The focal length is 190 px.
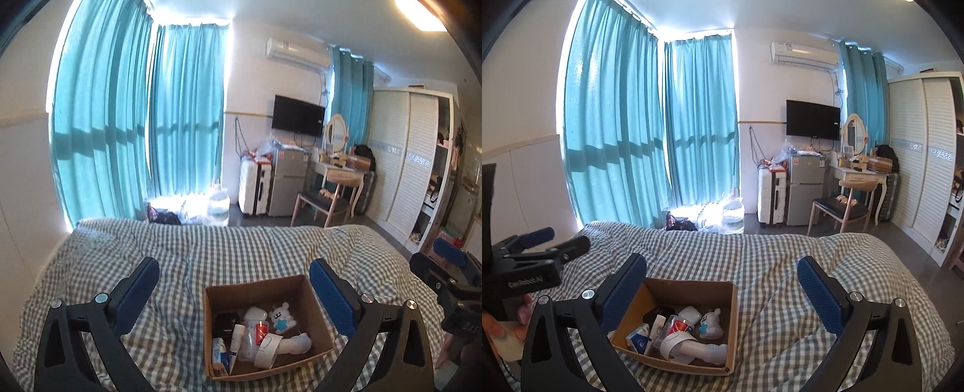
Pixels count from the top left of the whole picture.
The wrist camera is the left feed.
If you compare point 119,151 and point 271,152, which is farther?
point 271,152

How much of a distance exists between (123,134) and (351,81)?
9.874 ft

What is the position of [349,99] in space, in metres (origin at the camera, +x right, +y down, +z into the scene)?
(1.691, -1.561, 1.986)

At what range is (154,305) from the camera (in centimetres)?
37.2

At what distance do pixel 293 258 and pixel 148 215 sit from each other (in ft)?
5.82

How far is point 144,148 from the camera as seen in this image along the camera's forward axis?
1.91 meters

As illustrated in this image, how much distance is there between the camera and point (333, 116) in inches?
80.08

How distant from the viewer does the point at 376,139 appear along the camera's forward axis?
206.9 centimetres

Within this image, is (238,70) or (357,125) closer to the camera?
(238,70)

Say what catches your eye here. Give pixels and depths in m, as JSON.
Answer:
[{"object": "cardboard box", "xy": [316, 329], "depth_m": 0.284}, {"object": "bed", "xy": [187, 250], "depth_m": 0.579}]

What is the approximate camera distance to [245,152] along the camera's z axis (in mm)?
2160

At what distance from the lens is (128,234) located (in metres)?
0.60

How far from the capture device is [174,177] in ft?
7.61

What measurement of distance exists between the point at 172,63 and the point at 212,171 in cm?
154.2

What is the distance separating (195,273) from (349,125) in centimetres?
281.6

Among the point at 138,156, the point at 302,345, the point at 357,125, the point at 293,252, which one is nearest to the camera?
the point at 302,345

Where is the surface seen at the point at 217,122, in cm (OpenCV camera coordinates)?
(-19.8, -103.1, 211.5)

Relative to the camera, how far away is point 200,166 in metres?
2.33
